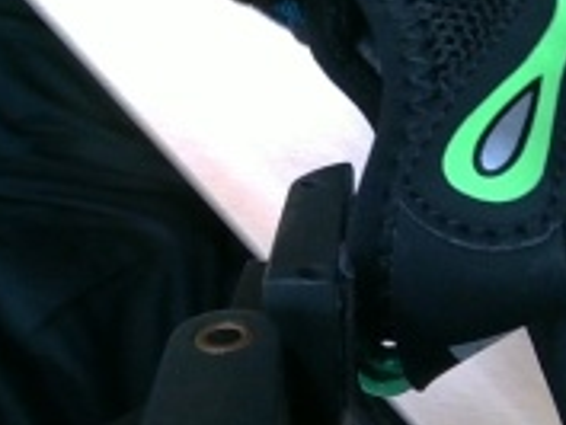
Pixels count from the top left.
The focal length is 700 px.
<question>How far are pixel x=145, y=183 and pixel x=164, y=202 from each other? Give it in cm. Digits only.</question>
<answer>1.2</answer>
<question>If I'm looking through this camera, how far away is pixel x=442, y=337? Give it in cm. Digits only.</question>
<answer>8.0</answer>
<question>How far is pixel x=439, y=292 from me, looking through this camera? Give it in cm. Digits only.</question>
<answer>7.8</answer>
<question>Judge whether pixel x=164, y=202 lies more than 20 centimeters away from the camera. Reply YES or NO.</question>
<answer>YES</answer>
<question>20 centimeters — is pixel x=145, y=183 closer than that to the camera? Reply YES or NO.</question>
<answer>NO</answer>
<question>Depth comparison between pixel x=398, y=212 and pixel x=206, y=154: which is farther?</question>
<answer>pixel x=206, y=154</answer>
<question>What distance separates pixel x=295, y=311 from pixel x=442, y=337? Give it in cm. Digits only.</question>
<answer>1.8</answer>
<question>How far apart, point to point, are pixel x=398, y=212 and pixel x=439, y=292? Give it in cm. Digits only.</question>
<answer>1.0</answer>
